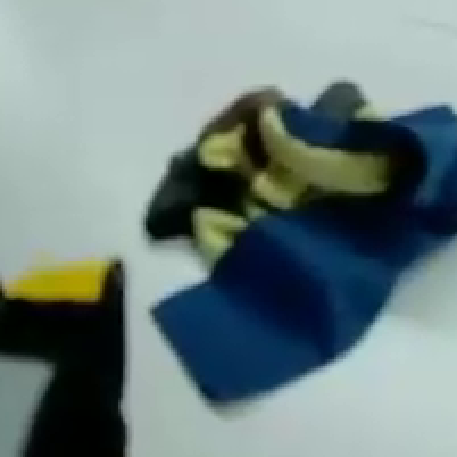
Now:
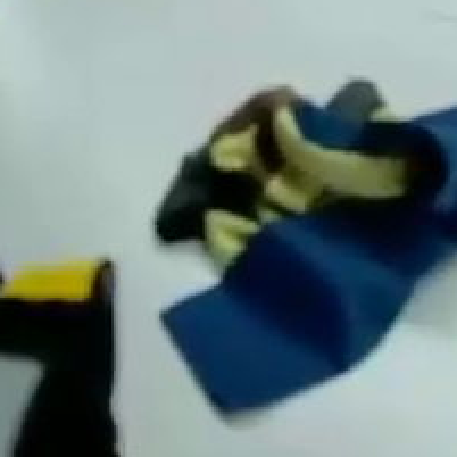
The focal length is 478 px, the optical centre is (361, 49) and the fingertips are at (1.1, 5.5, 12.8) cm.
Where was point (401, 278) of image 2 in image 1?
[384, 271]
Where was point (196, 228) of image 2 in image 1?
[185, 225]
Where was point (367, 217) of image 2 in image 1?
[351, 212]
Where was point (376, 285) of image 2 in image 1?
[360, 278]
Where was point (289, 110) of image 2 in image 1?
[276, 110]
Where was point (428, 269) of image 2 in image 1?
[410, 262]
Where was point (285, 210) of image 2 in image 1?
[271, 206]
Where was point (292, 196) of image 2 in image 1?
[277, 193]
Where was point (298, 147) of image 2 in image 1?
[283, 145]
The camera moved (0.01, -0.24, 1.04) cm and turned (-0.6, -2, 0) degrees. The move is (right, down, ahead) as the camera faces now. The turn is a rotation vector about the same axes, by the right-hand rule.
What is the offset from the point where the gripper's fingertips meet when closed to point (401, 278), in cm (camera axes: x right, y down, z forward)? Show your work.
Same point in image 1: (384, 271)
Lens distortion: too large to triangulate
Depth ≈ 25.0 cm
Right of the camera ≈ 2.3 cm
Down from the camera ≈ 13.0 cm
From the fingertips = (right, down, depth) − fingertips = (2.3, 13.0, 25.0) − (1.1, 5.5, 12.8) = (1.2, 7.5, 12.2) cm
Would closing now pinch that exact spot? no
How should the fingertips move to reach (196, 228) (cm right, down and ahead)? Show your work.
Same point in image 1: (185, 225)
Lens distortion: too large to triangulate
Depth ≈ 29.9 cm
Right of the camera ≈ -11.4 cm
Down from the camera ≈ 12.3 cm
From the fingertips = (right, down, depth) − fingertips = (-11.4, 12.3, 29.9) − (1.1, 5.5, 12.8) = (-12.5, 6.8, 17.1) cm
Would closing now pinch that exact spot? no
